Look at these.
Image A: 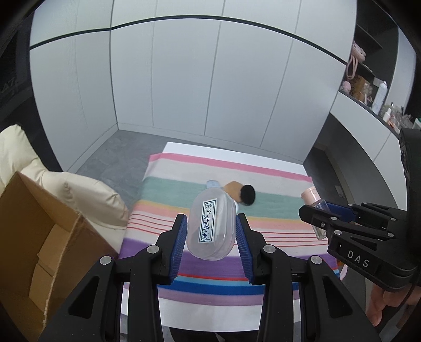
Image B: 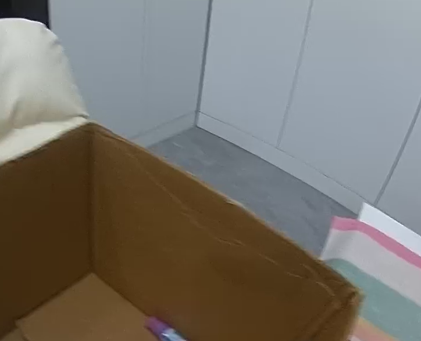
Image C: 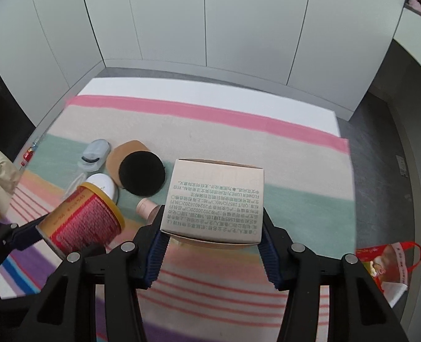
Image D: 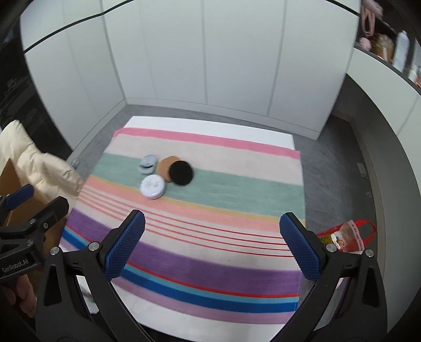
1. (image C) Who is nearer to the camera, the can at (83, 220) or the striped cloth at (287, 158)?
That's the can.
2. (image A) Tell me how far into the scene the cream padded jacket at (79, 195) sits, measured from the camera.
It's 30.9cm away.
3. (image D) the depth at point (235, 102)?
I'd estimate 111.1cm.
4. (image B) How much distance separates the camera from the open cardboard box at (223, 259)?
It's 29.3cm away.
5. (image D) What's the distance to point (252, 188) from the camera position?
34.2cm from the camera.
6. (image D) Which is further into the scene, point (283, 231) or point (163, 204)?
Point (163, 204) is further away.
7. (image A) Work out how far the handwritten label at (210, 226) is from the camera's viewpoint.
I'd estimate 11.4cm.
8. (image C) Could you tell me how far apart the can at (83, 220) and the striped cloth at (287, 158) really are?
Roughly 24.2cm in a straight line.
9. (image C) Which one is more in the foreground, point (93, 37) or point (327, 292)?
Point (327, 292).
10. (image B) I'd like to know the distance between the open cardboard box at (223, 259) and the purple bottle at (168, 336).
I'd say 14.6cm.
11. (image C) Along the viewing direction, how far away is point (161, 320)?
Roughly 15.0cm.
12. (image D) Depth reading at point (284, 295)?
19.9cm, roughly.
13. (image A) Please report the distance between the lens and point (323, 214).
Roughly 13.0cm from the viewpoint.
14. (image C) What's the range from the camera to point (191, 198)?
I'd say 9.6cm.
